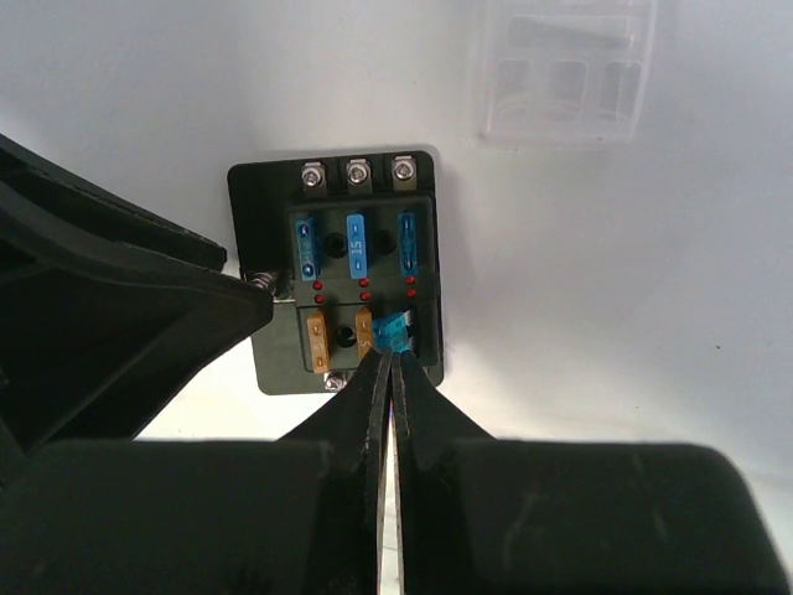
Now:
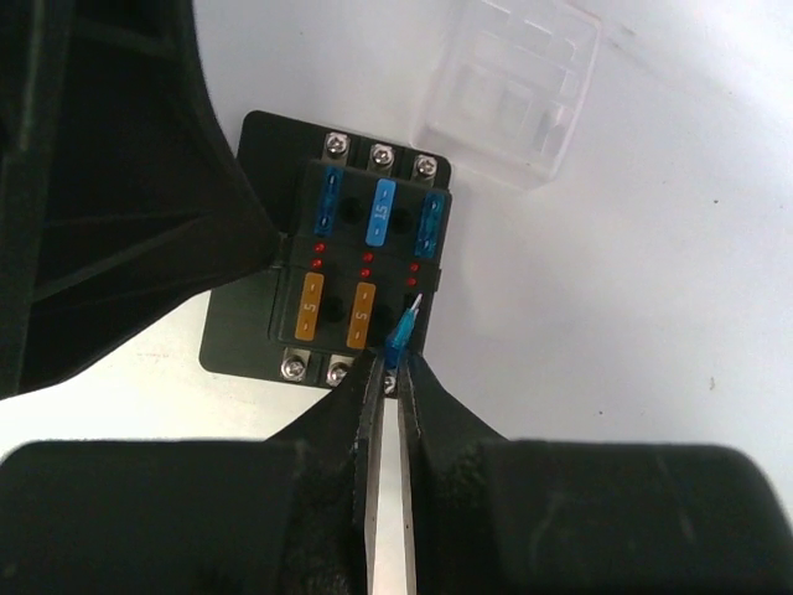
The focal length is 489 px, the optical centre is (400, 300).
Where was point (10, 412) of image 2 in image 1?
[193, 407]
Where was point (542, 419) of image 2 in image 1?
[650, 363]
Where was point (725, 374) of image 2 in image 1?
out of view
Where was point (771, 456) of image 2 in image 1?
out of view
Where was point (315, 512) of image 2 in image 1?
on the gripper
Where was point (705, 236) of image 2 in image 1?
out of view
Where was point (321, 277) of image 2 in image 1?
moved
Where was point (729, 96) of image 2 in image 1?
out of view
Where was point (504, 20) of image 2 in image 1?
out of view
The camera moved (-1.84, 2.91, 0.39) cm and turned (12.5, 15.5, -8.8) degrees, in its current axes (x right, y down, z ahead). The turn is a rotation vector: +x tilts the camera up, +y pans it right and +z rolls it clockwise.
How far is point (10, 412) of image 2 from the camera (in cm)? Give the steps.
Same point in image 1: (193, 407)
Lens distortion: small
With the camera's turn undone = (193, 407) rotated by (-12.5, -15.5, 8.8) degrees = (-43, 504)
Shift in y = 504 − 412 = 92 px
Pixels from centre = 504 − 300 = 204 px
Depth = (focal length × move down − pixels from centre × move ahead) ÷ shift = (489 × 2.91 − 204 × 0.39) ÷ 92 = (1422.99 − 79.56) ÷ 92 = 1343.43 ÷ 92 = 14.6 cm
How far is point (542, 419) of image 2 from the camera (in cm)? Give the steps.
Same point in image 1: (650, 363)
Lens distortion: small
With the camera's turn undone = (650, 363) rotated by (-12.5, -15.5, 8.8) degrees = (490, 493)
Shift in y = 493 − 419 = 74 px
Pixels from centre = 493 − 300 = 193 px
Depth = (focal length × move down − pixels from centre × move ahead) ÷ shift = (489 × 2.91 − 193 × 0.39) ÷ 74 = (1422.99 − 75.27) ÷ 74 = 1347.72 ÷ 74 = 18.2 cm
